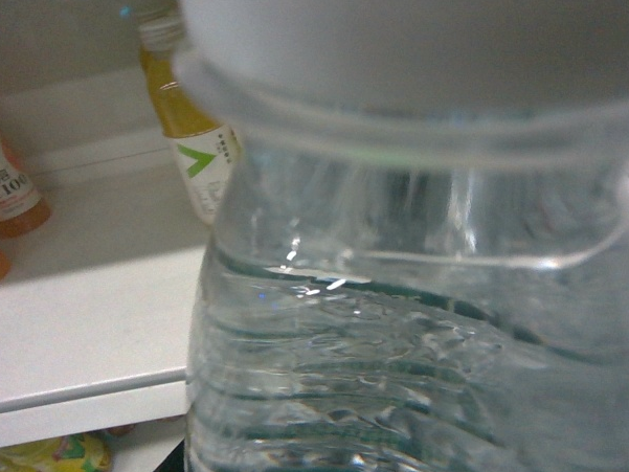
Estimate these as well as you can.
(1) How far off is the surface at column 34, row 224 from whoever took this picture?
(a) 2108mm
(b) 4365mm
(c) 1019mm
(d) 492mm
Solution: d
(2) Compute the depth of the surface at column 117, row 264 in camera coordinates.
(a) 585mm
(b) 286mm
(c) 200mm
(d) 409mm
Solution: d
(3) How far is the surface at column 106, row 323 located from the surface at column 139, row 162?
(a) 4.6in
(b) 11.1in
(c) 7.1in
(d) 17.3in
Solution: b
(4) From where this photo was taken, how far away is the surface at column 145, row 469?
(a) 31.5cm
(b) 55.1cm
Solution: b
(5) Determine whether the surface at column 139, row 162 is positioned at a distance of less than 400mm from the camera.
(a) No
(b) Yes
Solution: a
